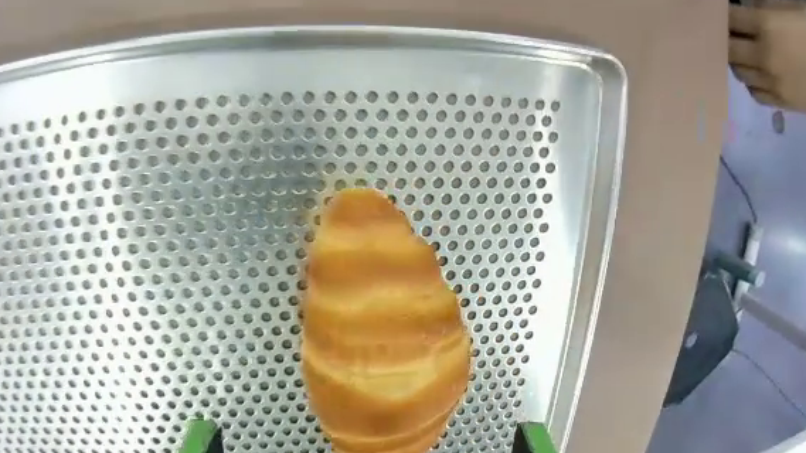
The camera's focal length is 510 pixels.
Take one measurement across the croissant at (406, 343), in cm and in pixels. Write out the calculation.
Actual size ~ 6.6 cm
Edge pixels: (301, 343), (470, 343)
Size in the image = 470 - 301 = 169 px
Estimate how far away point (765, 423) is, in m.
1.762
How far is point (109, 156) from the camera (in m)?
0.180
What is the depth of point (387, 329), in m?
0.180
